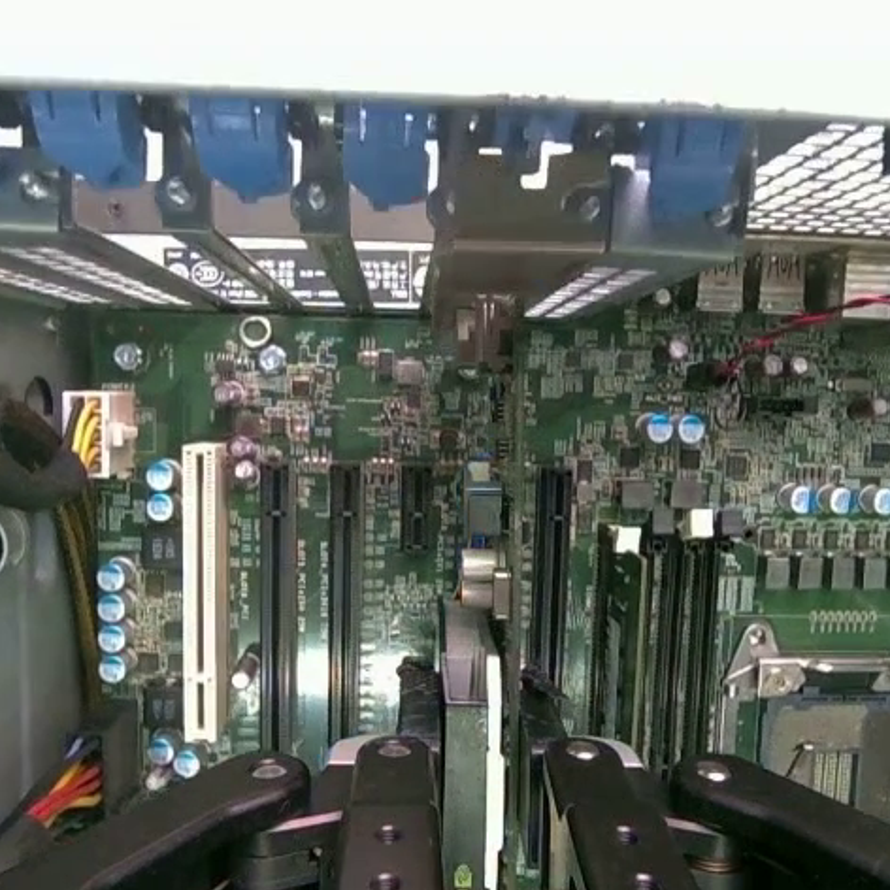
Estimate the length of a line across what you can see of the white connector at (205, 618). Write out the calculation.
Actual size ≈ 8.6 cm
Endpoints: (205, 442), (205, 740)
Apparent size = 740 − 442 = 298 px
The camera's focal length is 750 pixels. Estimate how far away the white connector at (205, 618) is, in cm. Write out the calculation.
Distance from the camera = focal length × actual size / apparent size = 750 × 8.6 / 298 = 21.6 cm
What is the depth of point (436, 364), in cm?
22.1
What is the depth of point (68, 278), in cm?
15.6
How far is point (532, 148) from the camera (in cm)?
10.9
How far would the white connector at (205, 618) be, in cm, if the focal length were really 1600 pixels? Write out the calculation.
Distance from the camera = focal length × actual size / apparent size = 1600 × 8.6 / 298 = 46.2 cm
